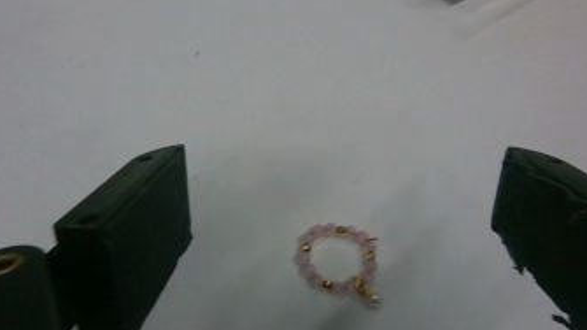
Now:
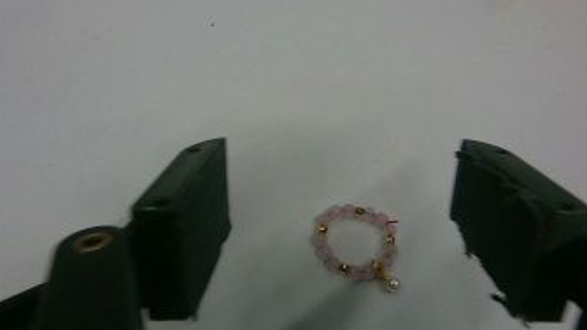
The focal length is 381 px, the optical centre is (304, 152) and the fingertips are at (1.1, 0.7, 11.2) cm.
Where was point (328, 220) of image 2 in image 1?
[311, 239]
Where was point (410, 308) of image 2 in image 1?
[395, 323]
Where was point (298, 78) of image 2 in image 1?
[278, 104]
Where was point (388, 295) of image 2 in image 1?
[369, 310]
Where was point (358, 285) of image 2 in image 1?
[341, 301]
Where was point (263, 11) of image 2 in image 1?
[245, 40]
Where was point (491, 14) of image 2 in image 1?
[461, 43]
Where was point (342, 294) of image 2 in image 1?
[326, 310]
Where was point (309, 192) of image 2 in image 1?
[291, 212]
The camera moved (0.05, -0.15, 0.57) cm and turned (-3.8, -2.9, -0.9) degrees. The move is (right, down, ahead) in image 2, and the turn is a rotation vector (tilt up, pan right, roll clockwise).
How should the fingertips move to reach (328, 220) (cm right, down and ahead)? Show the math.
In image 1: (311, 239)
Lens distortion: small
With the camera's turn undone = (311, 239) rotated by (3.8, 2.9, 0.9) degrees = (329, 213)
Parallax in y = 213 - 220 = -7 px, too small to triangulate
Estimated depth ≈ 13.0 cm
Right of the camera = (x - centre x) × depth / focal length = (328 - 304) × 13.0 / 381 = 0.8 cm
Down from the camera = (y - centre y) × depth / focal length = (220 - 152) × 13.0 / 381 = 2.3 cm
From the fingertips = (right, down, depth) - fingertips = (0.8, 2.3, 13.0) - (1.1, 0.7, 11.2) = (-0.3, 1.6, 1.8) cm
Is that point where the fingertips would close? no
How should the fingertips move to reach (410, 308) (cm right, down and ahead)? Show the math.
In image 1: (395, 323)
Lens distortion: small
With the camera's turn undone = (395, 323) rotated by (3.8, 2.9, 0.9) degrees = (410, 297)
Parallax in y = 297 - 308 = -11 px
Pixels from centre = 297 - 152 = 145 px
Depth = (focal length × move down - pixels from centre × move ahead) / parallax = (381 × (-0.15) - 145 × 0.57) / (-11) = (-57.15 - 82.65) / (-11) = -139.8 / (-11) = 12.7 cm
Right of the camera = (x - centre x) × depth / focal length = (410 - 304) × 12.7 / 381 = 3.5 cm
Down from the camera = (y - centre y) × depth / focal length = (308 - 152) × 12.7 / 381 = 5.2 cm
From the fingertips = (right, down, depth) - fingertips = (3.5, 5.2, 12.7) - (1.1, 0.7, 11.2) = (2.4, 4.5, 1.5) cm
Is that point where the fingertips would close? no
